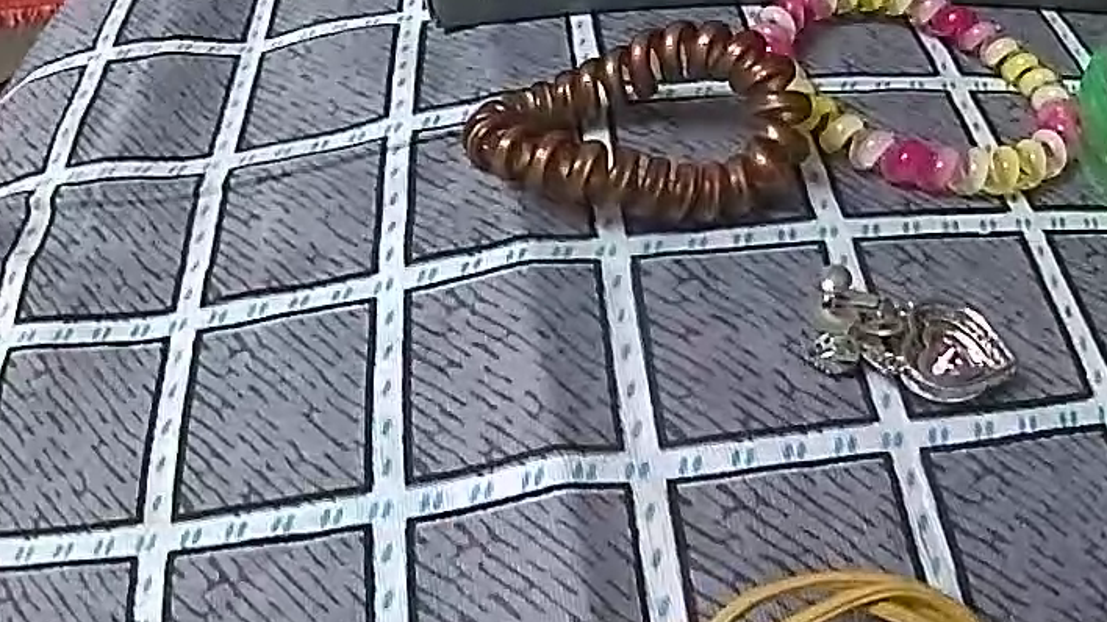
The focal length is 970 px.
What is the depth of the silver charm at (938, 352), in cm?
15.6
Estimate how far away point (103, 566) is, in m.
0.128
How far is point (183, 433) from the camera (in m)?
0.141
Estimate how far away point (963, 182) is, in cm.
17.3
